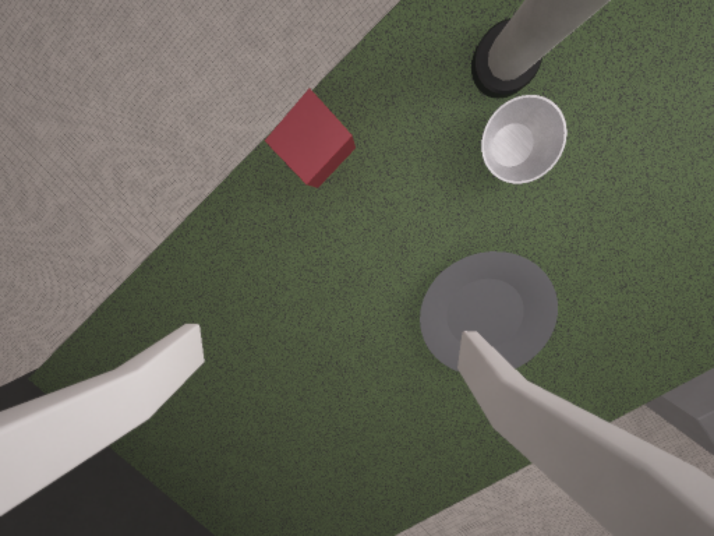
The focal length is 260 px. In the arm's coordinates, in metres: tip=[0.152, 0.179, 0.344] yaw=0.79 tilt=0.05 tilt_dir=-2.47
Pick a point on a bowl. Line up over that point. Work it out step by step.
Bowl: at (523, 138)
Where the gripper would land: (361, 238)
Offset right in the image ≈ 0.238 m
Offset up in the image ≈ 0.159 m
Image right, in the arm's axes = (cos(yaw), sin(yaw)) = (cos(0.79), sin(0.79)) = (0.704, 0.710)
Image up, in the arm's axes = (-sin(yaw), cos(yaw)) = (-0.710, 0.704)
Move = offset right × image right + offset up × image up = 0.238 × (0.704, 0.710) + 0.159 × (-0.710, 0.704) = (0.055, 0.281) m
Target = tip + move = (0.152, 0.179) + (0.055, 0.281) = (0.207, 0.460) m
Distance to move = √(0.055² + 0.281²) = 0.286 m
Lined up before the move (within 0.02 m)? 0.286 ≥ 0.02, so no
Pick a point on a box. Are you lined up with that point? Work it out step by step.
Box: at (311, 140)
Where the gripper would land: (361, 238)
Offset right in the image ≈ -0.067 m
Offset up in the image ≈ 0.135 m
Image right, in the arm's axes = (cos(yaw), sin(yaw)) = (cos(0.79), sin(0.79)) = (0.704, 0.710)
Image up, in the arm's axes = (-sin(yaw), cos(yaw)) = (-0.710, 0.704)
Move = offset right × image right + offset up × image up = -0.067 × (0.704, 0.710) + 0.135 × (-0.710, 0.704) = (-0.143, 0.047) m
Target = tip + move = (0.152, 0.179) + (-0.143, 0.047) = (0.009, 0.226) m
Distance to move = √((-0.143)² + 0.047²) = 0.151 m
Lined up (within 0.02 m)? 0.151 ≥ 0.02, so no
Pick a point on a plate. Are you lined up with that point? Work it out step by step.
Plate: at (490, 307)
Where the gripper would land: (361, 238)
Offset right in the image ≈ 0.229 m
Offset up in the image ≈ -0.113 m
Image right, in the arm's axes = (cos(yaw), sin(yaw)) = (cos(0.79), sin(0.79)) = (0.704, 0.710)
Image up, in the arm's axes = (-sin(yaw), cos(yaw)) = (-0.710, 0.704)
Move = offset right × image right + offset up × image up = 0.229 × (0.704, 0.710) + (-0.113) × (-0.710, 0.704) = (0.241, 0.083) m
Target = tip + move = (0.152, 0.179) + (0.241, 0.083) = (0.393, 0.262) m
Distance to move = √(0.241² + 0.083²) = 0.255 m
Lined up (within 0.02 m)? 0.255 ≥ 0.02, so no
